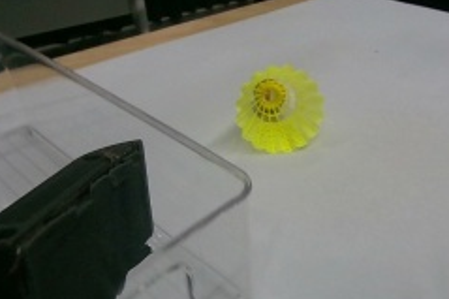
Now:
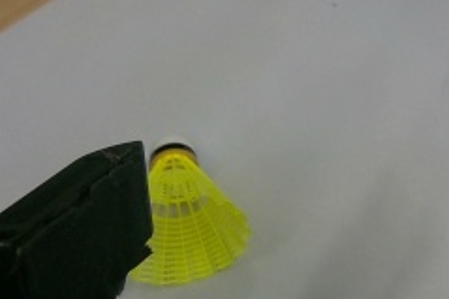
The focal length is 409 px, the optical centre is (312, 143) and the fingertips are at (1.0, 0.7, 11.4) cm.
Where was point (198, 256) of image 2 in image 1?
[281, 141]
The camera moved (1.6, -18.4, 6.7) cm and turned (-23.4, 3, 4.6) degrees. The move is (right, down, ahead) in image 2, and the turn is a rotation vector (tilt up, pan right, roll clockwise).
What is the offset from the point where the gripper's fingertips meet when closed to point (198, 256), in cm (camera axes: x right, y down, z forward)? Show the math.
Match in image 1: (281, 141)
Lens distortion: small
With the camera's turn undone = (281, 141) rotated by (23.4, -3, -4.6) degrees = (248, -33)
Parallax in y = -33 - 256 = -289 px
Pixels from centre = -33 - 143 = -176 px
Depth = (focal length × move down - pixels from centre × move ahead) / parallax = (409 × (-18.4) - (-176) × 6.7) / (-289) = (-7525.6 - (-1179.2)) / (-289) = -6346.4 / (-289) = 22.0 cm
Right of the camera = (x - centre x) × depth / focal length = (198 - 312) × 22.0 / 409 = -6.1 cm
Down from the camera = (y - centre y) × depth / focal length = (256 - 143) × 22.0 / 409 = 6.1 cm
Offset = (right, down, depth) - fingertips = (-6.1, 6.1, 22.0) - (1.0, 0.7, 11.4) = (-7.1, 5.4, 10.6) cm
Between the fingers? no
